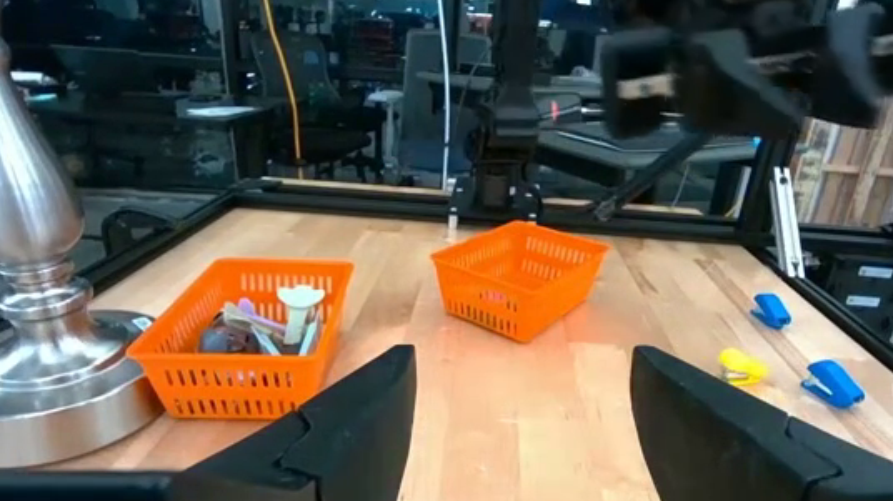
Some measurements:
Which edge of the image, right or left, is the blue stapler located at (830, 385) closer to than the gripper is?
Right.
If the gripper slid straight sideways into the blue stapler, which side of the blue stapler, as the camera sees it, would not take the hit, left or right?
Right.
